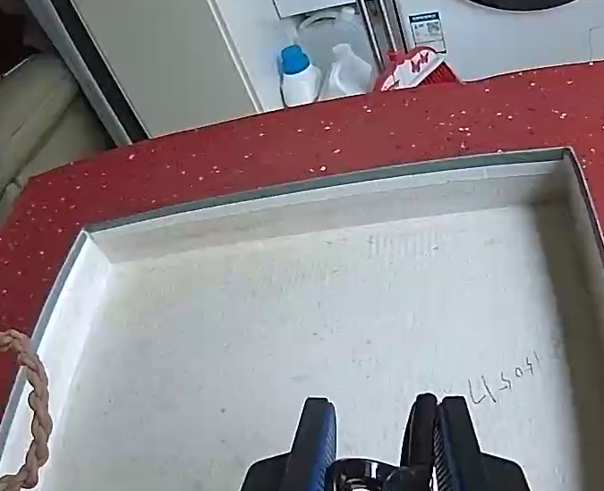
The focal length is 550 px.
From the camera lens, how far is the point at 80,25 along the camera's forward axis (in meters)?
0.94

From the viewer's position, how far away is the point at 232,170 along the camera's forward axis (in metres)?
0.39

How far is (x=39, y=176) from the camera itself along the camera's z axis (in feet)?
1.64

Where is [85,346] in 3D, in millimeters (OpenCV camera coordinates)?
(-134, 59, 314)

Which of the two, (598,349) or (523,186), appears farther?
(523,186)

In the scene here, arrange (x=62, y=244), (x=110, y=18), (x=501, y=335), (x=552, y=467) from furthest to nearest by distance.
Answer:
(x=110, y=18) > (x=62, y=244) > (x=501, y=335) > (x=552, y=467)

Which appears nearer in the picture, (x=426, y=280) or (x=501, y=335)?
(x=501, y=335)

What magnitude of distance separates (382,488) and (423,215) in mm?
201

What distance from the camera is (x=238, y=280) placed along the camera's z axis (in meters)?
0.30

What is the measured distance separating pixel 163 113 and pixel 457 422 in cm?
107.2

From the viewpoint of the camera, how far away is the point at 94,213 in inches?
16.41

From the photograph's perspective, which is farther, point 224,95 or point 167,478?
point 224,95

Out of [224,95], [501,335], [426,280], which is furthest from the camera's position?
[224,95]

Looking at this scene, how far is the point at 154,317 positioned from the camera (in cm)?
30.7

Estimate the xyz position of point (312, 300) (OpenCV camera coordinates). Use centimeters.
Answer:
(0.5, 2.8, 27.4)

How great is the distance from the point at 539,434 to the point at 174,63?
0.95 m

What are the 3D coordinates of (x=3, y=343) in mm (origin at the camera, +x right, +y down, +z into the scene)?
(-112, 34, 180)

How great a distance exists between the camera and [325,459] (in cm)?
9.9

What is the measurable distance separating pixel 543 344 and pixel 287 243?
5.90 inches

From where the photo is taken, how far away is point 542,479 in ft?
0.58

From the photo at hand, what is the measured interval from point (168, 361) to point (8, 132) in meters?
0.78

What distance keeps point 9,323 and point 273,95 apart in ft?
2.79

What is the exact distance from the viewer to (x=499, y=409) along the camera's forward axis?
20.2 centimetres
